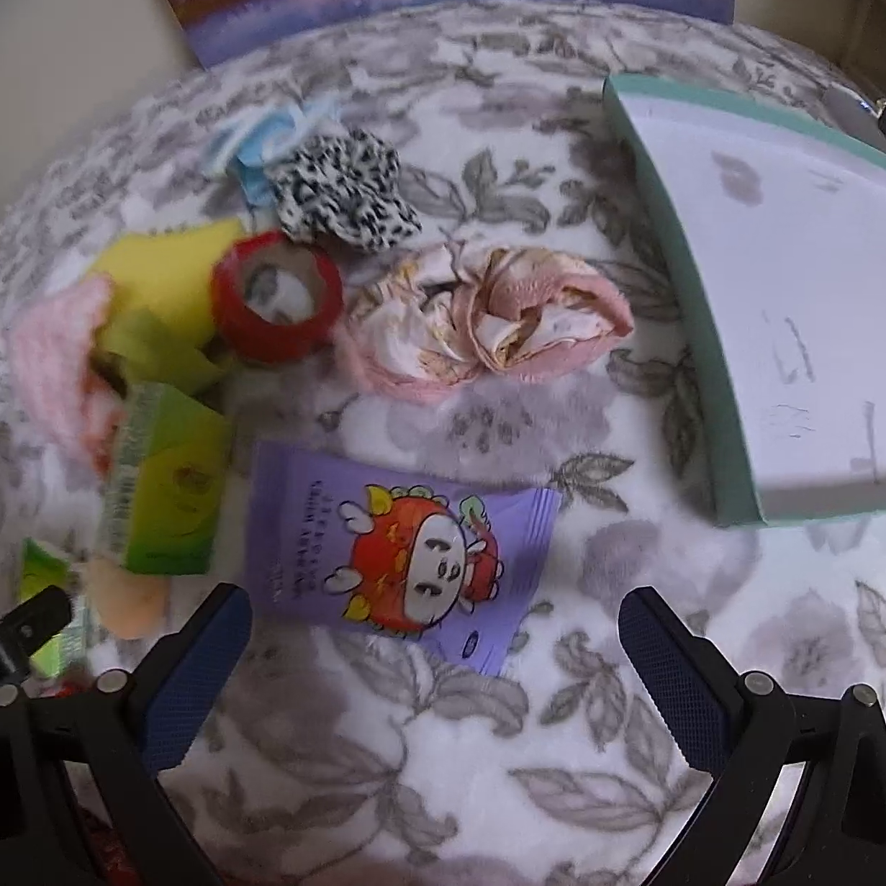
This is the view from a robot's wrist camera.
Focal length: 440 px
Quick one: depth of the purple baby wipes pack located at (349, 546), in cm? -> That's 13.6 centimeters.
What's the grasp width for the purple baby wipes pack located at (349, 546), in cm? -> I'd say 5.1 centimeters.
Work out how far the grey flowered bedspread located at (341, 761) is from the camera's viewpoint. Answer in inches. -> 5.2 inches.
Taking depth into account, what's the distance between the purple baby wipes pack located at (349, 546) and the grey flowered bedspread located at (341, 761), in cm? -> About 8.3 centimeters.
